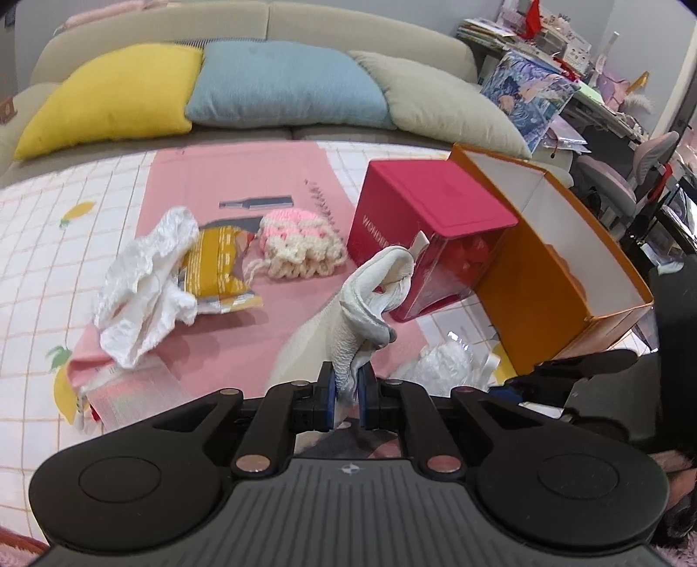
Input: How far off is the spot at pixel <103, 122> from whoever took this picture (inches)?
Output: 16.1 in
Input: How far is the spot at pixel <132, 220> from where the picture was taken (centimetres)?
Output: 34.2 cm
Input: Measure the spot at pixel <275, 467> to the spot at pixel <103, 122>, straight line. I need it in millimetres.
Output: 658 mm
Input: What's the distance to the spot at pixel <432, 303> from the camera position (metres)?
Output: 0.348 m
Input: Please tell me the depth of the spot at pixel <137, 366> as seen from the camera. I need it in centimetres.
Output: 20.2 cm
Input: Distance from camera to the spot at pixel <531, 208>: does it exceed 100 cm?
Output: no
